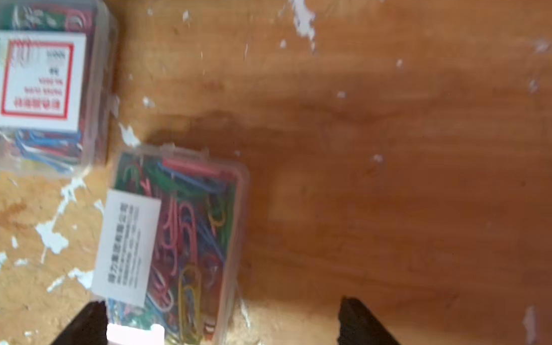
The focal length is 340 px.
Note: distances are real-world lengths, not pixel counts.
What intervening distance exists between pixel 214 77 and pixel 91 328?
0.098 m

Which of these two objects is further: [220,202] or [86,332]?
[220,202]

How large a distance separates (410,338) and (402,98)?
0.086 m

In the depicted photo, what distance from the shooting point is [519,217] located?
14.5 cm

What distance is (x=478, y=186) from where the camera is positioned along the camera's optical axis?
144mm

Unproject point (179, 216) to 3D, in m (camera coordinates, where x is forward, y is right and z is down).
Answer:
(0.119, -0.035, 0.014)

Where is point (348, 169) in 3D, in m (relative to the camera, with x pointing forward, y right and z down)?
(0.144, 0.028, -0.002)

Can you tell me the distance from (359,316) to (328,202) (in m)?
0.051

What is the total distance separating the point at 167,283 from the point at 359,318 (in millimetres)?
63

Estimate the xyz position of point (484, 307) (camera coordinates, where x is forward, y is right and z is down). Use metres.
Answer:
(0.146, 0.075, 0.045)

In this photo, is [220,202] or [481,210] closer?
[220,202]

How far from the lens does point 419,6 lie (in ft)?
0.463

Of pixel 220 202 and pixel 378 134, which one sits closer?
pixel 220 202

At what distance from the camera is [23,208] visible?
0.146 m

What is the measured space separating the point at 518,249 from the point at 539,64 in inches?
2.58

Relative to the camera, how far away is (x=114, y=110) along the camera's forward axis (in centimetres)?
14.3

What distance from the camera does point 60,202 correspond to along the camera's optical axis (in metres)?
0.146

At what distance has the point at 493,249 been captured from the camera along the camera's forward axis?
14.5 centimetres

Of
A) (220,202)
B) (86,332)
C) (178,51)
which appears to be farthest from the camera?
(178,51)

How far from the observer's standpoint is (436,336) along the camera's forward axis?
147 mm

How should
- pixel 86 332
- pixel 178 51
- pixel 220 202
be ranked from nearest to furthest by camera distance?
pixel 86 332 < pixel 220 202 < pixel 178 51

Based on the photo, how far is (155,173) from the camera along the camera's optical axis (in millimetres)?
119

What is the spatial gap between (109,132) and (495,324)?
169 mm
